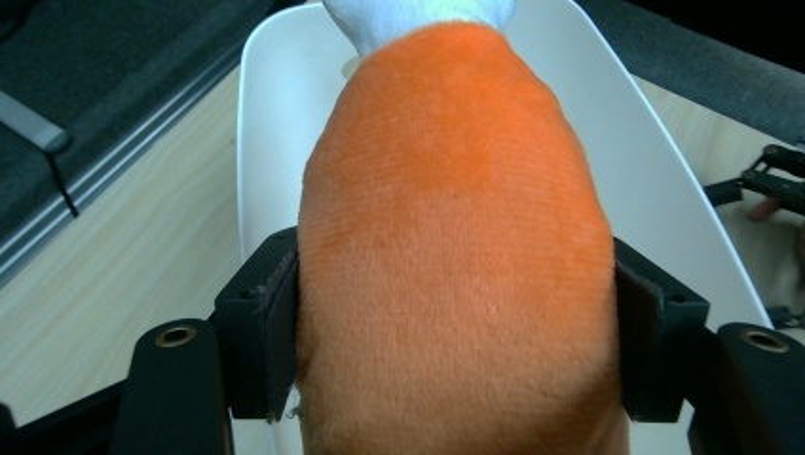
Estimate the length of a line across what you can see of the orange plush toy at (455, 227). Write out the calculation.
Actual size ≈ 5.9 cm
Opposite edges: (299, 227), (608, 227)
Size in the image = 608 - 299 = 309 px
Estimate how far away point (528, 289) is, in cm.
6.7
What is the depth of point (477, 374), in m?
0.065
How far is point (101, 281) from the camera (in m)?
0.297
